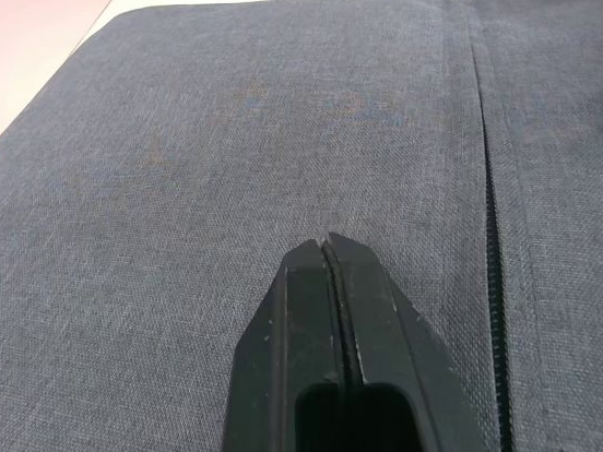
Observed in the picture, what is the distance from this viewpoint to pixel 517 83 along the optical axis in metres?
0.12

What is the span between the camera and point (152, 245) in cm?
10.9

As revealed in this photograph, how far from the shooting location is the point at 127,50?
0.18m

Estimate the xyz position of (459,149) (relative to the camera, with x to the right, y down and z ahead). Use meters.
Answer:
(0.039, -0.019, 0.108)

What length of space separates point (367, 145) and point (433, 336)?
0.208ft

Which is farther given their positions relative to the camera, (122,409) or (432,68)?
(432,68)

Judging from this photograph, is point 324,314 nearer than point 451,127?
Yes

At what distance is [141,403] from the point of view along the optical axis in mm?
85

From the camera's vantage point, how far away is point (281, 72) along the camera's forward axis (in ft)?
0.47

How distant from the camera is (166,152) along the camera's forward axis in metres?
0.13

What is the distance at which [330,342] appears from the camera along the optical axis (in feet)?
0.20

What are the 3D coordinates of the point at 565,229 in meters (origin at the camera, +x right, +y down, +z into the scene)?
(0.061, 0.001, 0.100)

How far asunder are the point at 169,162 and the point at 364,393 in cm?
9.2

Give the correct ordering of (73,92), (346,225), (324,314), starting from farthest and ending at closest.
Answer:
(73,92) → (346,225) → (324,314)

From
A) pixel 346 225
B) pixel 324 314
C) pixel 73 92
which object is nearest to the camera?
pixel 324 314

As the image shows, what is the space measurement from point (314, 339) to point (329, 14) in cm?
14.4

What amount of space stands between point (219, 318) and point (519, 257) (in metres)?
0.07

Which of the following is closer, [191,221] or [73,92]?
[191,221]

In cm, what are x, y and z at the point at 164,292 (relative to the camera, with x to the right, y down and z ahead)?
(-3.2, 1.5, 9.9)

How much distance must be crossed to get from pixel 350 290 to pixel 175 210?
0.06 metres

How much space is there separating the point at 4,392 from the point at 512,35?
18.0 centimetres

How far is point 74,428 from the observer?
0.276 ft

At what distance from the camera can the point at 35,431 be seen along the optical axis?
0.280ft
